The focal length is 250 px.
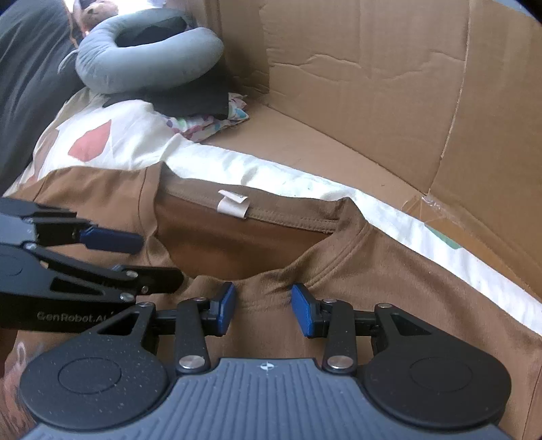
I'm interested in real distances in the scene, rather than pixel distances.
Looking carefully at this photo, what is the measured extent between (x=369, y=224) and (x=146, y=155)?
24.7 centimetres

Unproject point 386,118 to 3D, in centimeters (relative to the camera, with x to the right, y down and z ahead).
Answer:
(12.6, -12.2, 23.4)

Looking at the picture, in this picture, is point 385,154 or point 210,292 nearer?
point 210,292

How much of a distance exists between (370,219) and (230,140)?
0.231 m

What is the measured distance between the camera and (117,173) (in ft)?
0.789

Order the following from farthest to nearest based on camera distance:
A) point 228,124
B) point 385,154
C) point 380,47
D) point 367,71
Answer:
point 228,124, point 385,154, point 367,71, point 380,47

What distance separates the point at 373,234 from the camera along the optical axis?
0.552 ft

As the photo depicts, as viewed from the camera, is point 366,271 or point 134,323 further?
point 366,271

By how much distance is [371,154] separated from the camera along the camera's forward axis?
0.278 m

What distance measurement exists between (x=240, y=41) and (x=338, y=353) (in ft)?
1.515

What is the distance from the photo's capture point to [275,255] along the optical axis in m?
0.171

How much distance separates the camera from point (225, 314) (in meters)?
0.097

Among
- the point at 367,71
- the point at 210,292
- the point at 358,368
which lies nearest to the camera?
the point at 358,368

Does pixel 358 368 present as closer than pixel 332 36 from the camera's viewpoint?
Yes

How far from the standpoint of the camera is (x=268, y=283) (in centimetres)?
15.8

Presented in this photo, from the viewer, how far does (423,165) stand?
0.726ft

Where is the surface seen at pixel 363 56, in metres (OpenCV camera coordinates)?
(0.101, -0.188, 0.210)

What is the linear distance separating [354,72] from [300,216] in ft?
0.624

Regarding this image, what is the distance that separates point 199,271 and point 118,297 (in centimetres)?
7.4

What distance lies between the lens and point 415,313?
13.3 centimetres

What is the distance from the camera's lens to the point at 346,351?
6.0cm

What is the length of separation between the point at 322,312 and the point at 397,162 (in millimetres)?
225

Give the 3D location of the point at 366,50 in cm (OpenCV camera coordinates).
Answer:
(10.2, -19.2, 20.3)
